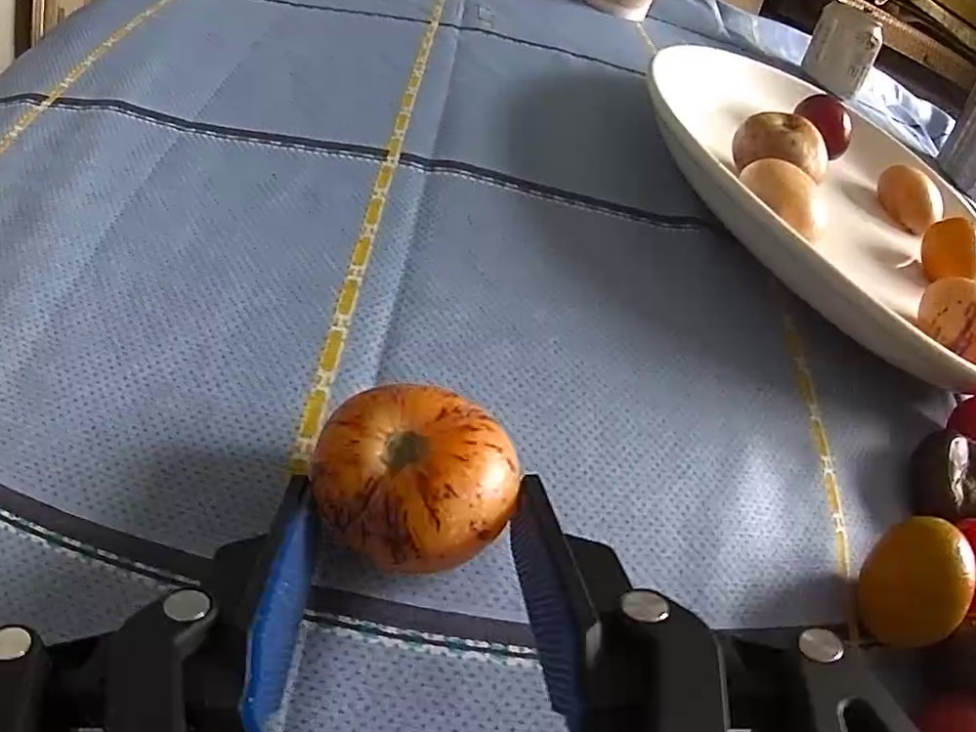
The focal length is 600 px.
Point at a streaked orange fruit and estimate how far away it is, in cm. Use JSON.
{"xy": [416, 477], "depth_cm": 10.5}
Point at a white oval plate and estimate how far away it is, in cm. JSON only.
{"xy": [715, 161], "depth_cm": 18.8}
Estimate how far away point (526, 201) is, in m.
0.217
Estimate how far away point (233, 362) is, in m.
0.153
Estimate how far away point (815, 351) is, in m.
0.190
